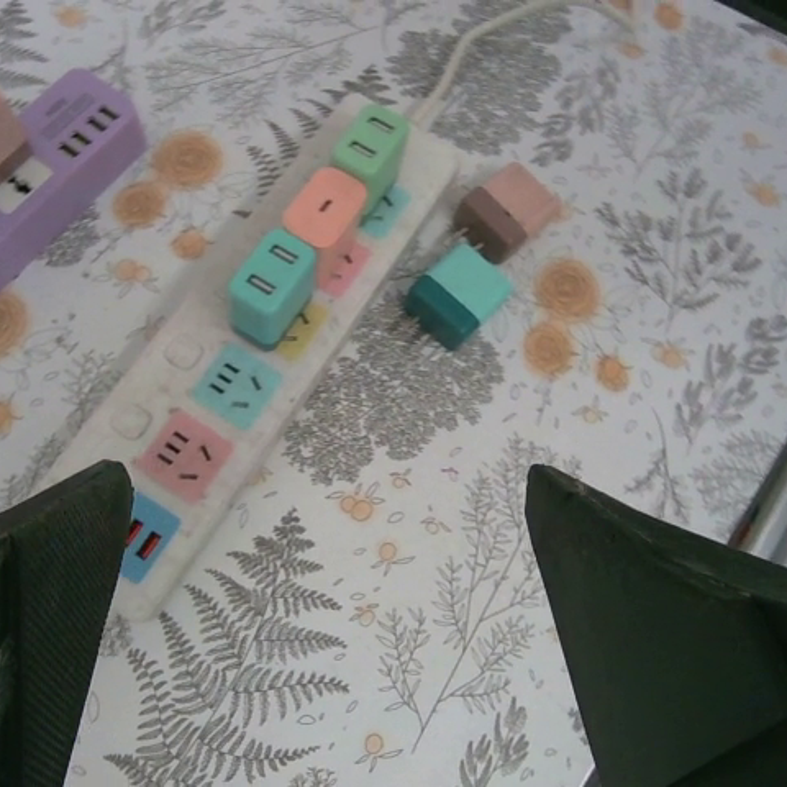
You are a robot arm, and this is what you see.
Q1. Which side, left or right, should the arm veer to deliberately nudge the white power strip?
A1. Left

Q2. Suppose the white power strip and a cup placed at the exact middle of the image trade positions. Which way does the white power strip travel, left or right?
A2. Right

